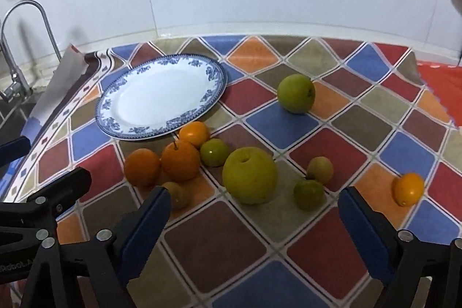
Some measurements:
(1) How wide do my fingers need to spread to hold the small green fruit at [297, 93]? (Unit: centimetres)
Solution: roughly 4.8 cm
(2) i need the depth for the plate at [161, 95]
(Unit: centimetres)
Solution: It's roughly 32.8 cm from the lens.
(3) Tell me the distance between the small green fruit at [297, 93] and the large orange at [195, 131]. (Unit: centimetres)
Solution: Estimated: 12.6 cm.
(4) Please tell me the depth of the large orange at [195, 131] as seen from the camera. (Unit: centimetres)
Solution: 23.7 cm.
